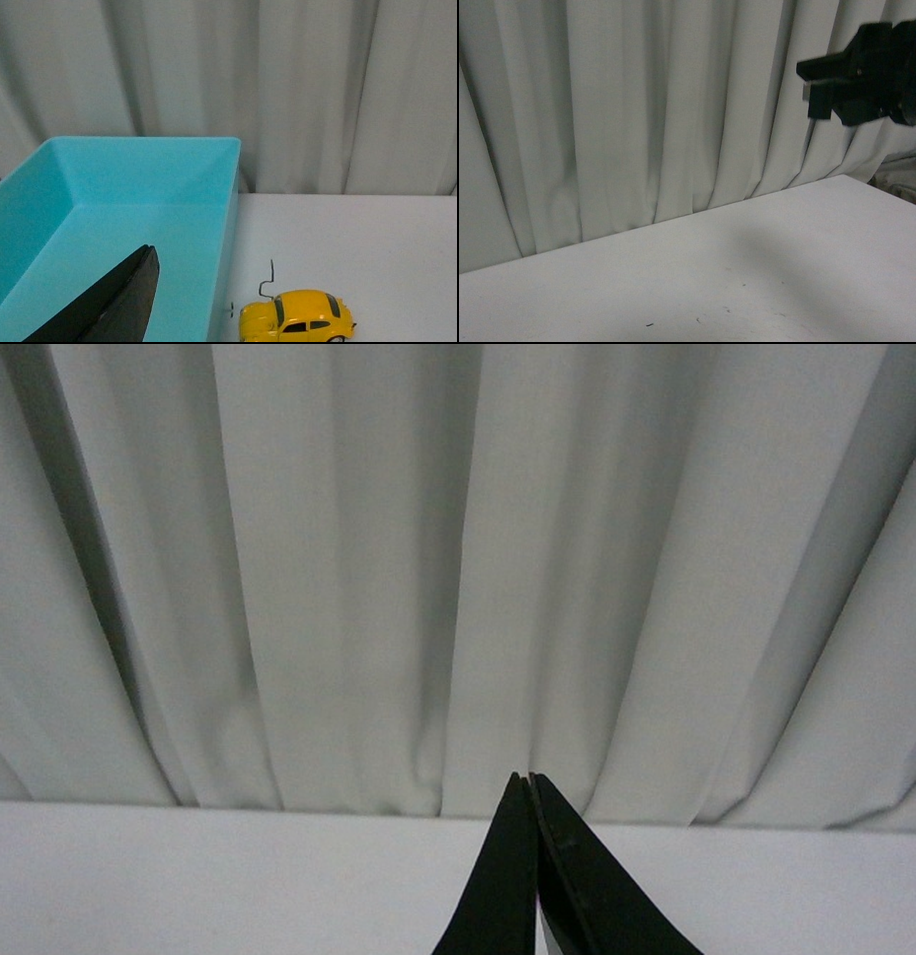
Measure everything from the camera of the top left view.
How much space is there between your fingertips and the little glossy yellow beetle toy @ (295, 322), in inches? 10.4
